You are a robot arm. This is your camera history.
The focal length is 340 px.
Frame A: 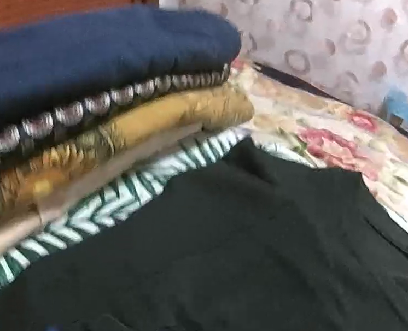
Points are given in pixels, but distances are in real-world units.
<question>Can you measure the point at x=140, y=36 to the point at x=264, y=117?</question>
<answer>83 cm.</answer>
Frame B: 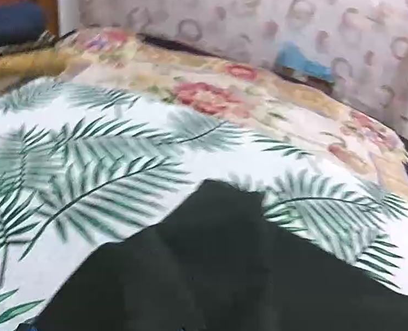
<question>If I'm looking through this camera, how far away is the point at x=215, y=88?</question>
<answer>115 cm.</answer>
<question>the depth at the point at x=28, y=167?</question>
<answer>24 cm.</answer>
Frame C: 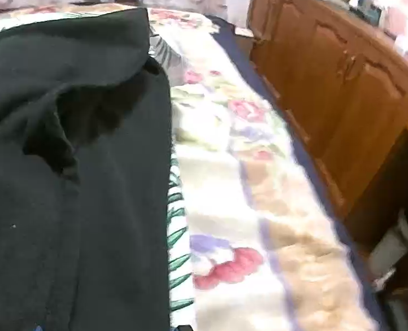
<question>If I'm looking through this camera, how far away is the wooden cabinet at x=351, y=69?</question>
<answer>122 cm.</answer>
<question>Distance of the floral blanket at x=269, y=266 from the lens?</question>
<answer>49 cm.</answer>
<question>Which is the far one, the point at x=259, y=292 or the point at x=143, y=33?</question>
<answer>The point at x=259, y=292.</answer>
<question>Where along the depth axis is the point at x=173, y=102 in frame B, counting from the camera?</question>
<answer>98 cm.</answer>
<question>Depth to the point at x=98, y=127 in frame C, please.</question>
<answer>20 cm.</answer>
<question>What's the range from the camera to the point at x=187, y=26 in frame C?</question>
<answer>131 cm.</answer>
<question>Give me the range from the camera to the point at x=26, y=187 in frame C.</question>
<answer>14 cm.</answer>
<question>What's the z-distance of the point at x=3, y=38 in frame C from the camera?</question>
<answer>22 cm.</answer>
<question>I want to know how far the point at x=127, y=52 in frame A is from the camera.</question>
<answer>19 cm.</answer>
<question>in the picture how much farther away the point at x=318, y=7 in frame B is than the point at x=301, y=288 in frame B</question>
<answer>151 cm.</answer>
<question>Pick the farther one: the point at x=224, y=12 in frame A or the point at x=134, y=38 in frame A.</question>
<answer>The point at x=224, y=12 in frame A.</answer>
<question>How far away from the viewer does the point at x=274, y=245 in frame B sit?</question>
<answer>22 cm.</answer>
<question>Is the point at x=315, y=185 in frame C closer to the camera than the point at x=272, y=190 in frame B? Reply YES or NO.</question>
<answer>NO.</answer>
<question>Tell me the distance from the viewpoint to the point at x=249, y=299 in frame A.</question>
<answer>15 cm.</answer>
